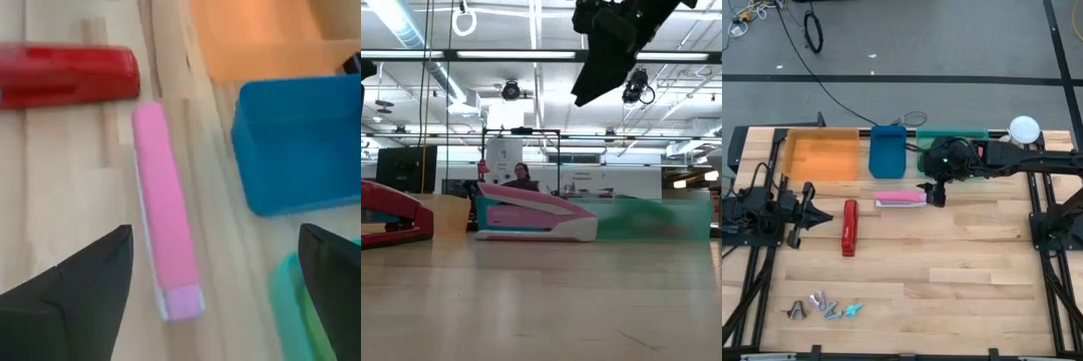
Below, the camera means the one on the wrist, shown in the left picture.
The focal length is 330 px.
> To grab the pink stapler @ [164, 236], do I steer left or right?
left
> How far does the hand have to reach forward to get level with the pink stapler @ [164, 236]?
5.1 in
